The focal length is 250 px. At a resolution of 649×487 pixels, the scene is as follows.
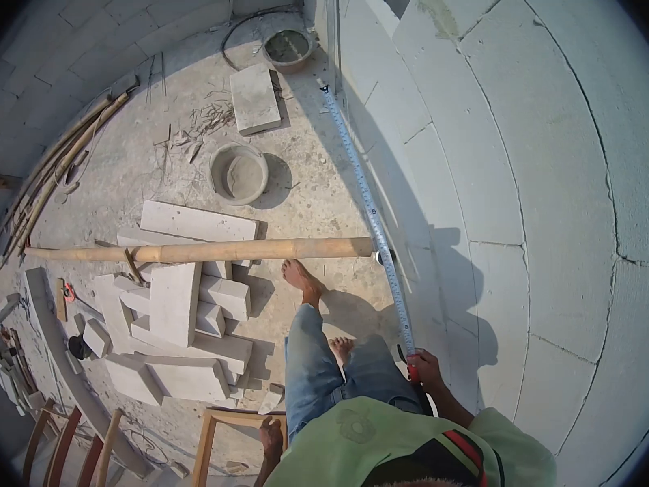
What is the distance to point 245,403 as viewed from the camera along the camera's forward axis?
3.806ft

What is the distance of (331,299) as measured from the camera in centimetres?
118.6

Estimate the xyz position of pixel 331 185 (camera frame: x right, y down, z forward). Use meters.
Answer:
(0.032, -0.267, 1.129)

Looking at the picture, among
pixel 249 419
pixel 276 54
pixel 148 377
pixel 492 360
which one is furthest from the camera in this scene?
pixel 249 419

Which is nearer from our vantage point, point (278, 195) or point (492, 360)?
point (492, 360)

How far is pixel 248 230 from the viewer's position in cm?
100.8

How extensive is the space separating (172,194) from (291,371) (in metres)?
0.987

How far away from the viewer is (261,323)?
113.7cm

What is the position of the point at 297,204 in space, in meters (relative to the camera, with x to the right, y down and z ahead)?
(-0.123, -0.176, 1.112)

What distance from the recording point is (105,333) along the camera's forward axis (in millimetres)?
1012

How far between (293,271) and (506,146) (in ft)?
3.130

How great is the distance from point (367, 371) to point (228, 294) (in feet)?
2.041

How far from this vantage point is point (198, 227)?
0.978m

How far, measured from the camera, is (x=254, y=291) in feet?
3.662

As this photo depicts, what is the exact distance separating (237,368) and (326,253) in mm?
654

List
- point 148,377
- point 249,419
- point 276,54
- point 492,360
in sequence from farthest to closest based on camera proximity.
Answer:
point 249,419 > point 276,54 > point 148,377 > point 492,360

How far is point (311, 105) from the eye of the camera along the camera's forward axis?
109.0 cm

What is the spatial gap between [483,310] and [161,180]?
142.2 cm

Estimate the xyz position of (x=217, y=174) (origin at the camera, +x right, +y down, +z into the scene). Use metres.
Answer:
(-0.446, -0.290, 0.945)

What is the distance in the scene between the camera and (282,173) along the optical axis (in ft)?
3.599

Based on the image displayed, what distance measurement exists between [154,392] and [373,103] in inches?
59.76

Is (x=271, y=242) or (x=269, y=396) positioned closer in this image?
(x=271, y=242)

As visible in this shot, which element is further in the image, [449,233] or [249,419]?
[249,419]
